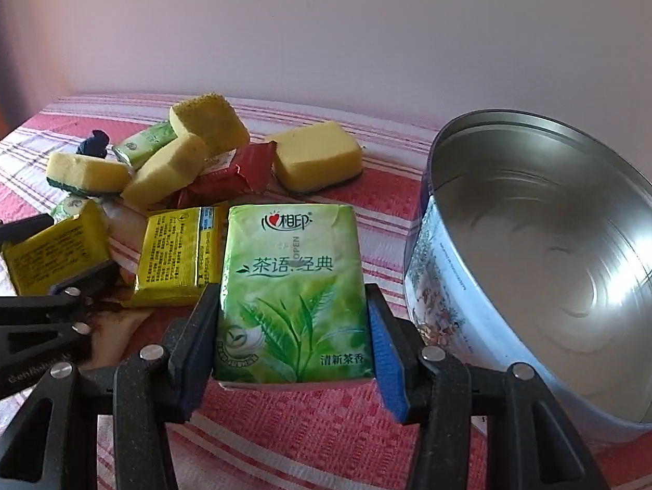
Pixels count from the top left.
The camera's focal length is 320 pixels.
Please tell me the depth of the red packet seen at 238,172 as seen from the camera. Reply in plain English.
From the lens, the red packet seen at 238,172 is about 22.6 centimetres away.
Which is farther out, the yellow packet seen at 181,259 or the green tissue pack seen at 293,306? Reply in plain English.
From the camera's viewpoint, the farther of the yellow packet seen at 181,259 and the green tissue pack seen at 293,306 is the yellow packet.
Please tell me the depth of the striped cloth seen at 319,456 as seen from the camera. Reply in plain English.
The z-distance from the camera to the striped cloth seen at 319,456 is 11.9 centimetres.
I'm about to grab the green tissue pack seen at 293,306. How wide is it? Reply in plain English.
A gripper closing on the green tissue pack seen at 293,306 needs an opening of about 5.0 centimetres.
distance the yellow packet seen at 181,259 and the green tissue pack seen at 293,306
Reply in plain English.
Taking depth into account, the yellow packet seen at 181,259 and the green tissue pack seen at 293,306 are 10.7 centimetres apart.
